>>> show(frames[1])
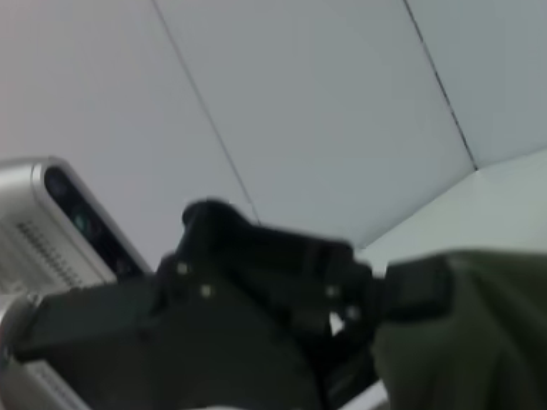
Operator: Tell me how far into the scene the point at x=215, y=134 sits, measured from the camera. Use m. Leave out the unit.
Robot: 1.081
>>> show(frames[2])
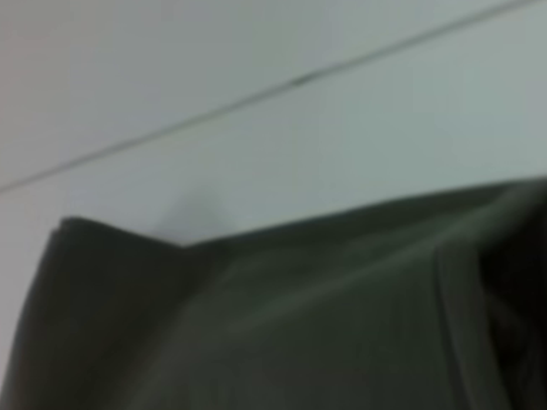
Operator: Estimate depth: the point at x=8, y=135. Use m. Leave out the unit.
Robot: 0.530
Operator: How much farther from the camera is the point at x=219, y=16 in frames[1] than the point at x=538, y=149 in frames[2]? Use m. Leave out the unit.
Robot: 0.796
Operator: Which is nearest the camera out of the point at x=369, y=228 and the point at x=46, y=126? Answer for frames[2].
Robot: point at x=369, y=228
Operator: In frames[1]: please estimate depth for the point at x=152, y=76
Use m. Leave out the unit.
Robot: 1.039
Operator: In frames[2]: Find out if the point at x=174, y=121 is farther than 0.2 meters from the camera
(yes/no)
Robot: Yes
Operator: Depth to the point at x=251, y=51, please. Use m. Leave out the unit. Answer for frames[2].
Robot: 0.437
